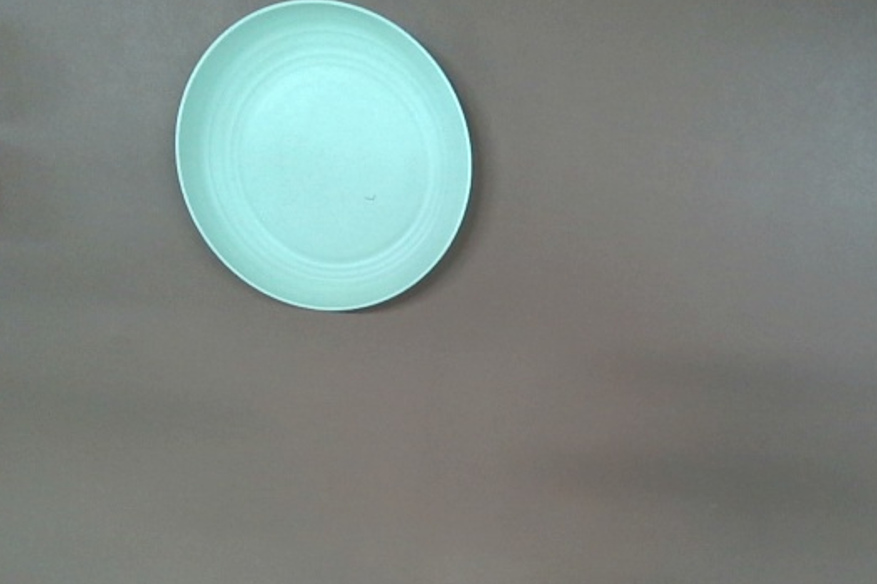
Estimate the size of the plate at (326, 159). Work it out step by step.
Real size ≈ 22.5 cm
Opposite edges: (212, 44), (433, 265)
Size in pixels = √((433 - 212)² + (265 - 44)²) = 313 px
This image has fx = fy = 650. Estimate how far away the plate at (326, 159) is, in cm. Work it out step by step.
Depth = focal length · real size / size in pixels = 650 · 22.5 / 313 = 46.7 cm
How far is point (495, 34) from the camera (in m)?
0.49
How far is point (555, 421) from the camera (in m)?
0.57
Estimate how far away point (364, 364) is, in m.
0.56
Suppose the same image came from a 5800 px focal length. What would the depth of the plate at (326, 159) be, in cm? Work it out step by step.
Depth = focal length · real size / size in pixels = 5800 · 22.5 / 313 = 416.9 cm
